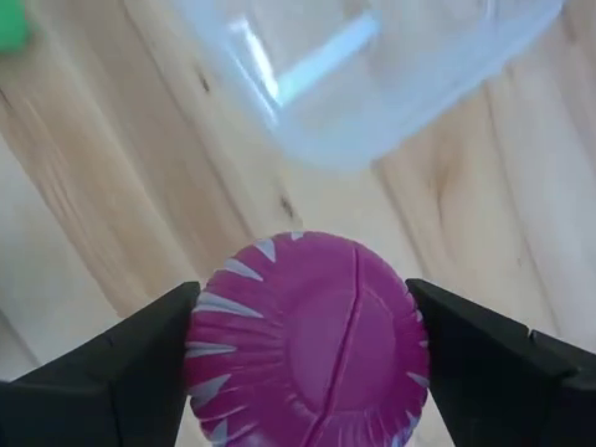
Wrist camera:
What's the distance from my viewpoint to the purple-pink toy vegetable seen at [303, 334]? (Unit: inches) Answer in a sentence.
It's 3.0in away.
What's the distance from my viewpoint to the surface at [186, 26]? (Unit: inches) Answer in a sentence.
It's 7.5in away.
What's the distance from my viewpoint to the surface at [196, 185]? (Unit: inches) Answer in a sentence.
It's 7.9in away.
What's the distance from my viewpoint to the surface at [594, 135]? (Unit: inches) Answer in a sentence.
It's 10.6in away.
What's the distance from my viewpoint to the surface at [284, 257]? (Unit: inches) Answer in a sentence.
It's 3.3in away.
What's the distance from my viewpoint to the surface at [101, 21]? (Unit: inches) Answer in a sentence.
It's 7.0in away.
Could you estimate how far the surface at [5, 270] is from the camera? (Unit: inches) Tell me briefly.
Around 7.0in.
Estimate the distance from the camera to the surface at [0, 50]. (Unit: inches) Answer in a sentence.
It's about 6.2in away.
